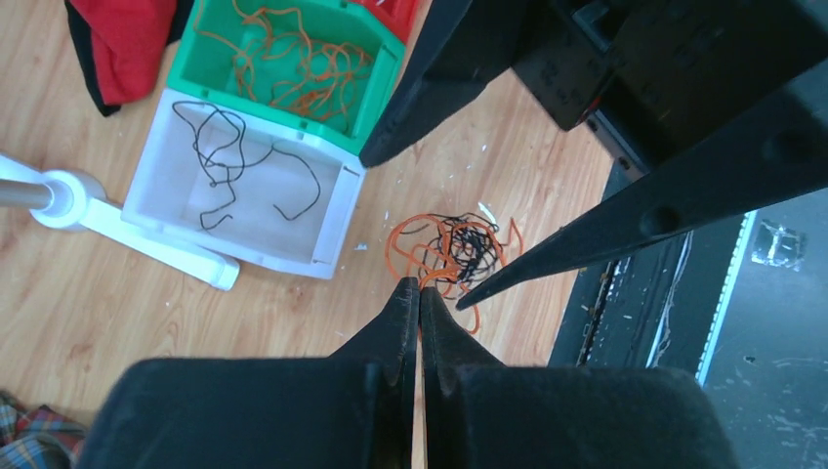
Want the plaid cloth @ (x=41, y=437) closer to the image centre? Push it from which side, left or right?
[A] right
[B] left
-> B
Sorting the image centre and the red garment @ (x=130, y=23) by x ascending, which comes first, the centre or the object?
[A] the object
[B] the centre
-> A
